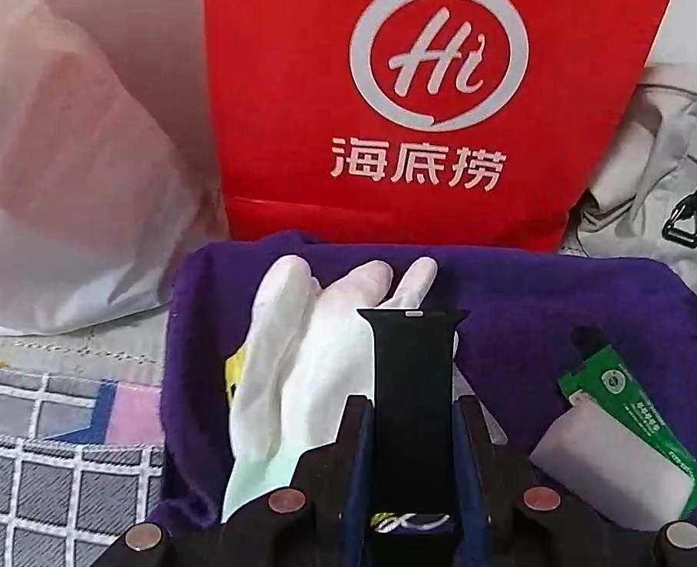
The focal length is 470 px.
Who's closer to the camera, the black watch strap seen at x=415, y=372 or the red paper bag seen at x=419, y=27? the black watch strap
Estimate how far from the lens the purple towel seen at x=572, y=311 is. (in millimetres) about 298mm
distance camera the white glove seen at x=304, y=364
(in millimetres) about 204mm
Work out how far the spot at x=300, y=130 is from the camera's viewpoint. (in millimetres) about 236mm
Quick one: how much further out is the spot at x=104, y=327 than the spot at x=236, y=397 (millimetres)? about 83mm
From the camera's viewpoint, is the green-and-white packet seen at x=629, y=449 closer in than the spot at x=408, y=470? no
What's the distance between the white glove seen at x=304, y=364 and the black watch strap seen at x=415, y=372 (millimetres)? about 98mm
